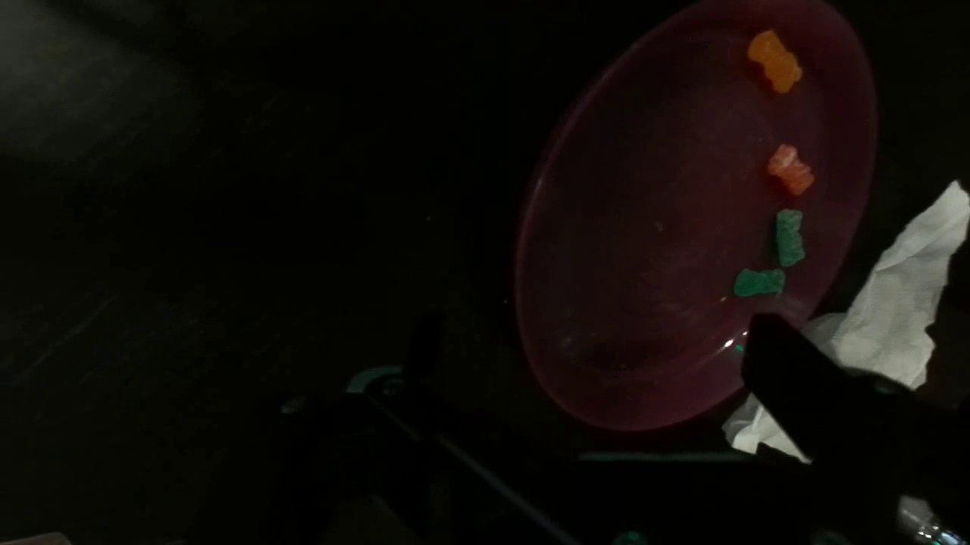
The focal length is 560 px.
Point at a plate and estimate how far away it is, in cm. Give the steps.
Location: (643, 225)
Edge pixels: (540, 384), (851, 28)
Size in the image = sqrt((851 - 540)^2 + (384 - 28)^2) = 473 px
Actual size: about 17.9 cm
Depth = focal length * actual size / size in the image = 560 * 17.9 / 473 = 21.2 cm
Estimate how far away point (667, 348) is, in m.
0.266
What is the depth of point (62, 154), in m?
0.136
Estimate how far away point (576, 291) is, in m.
0.226
